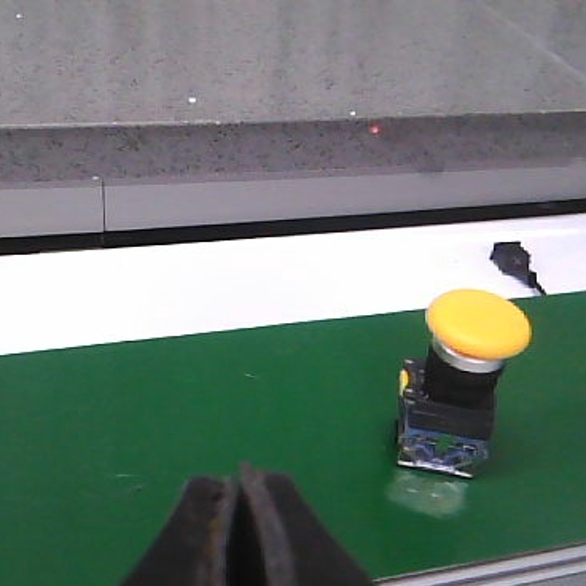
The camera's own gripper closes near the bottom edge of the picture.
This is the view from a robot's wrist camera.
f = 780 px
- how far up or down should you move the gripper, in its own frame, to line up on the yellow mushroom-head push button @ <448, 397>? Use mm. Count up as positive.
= -61
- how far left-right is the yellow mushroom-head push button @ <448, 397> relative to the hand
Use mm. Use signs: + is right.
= 93
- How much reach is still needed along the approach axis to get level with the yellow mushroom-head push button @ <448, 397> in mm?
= 200
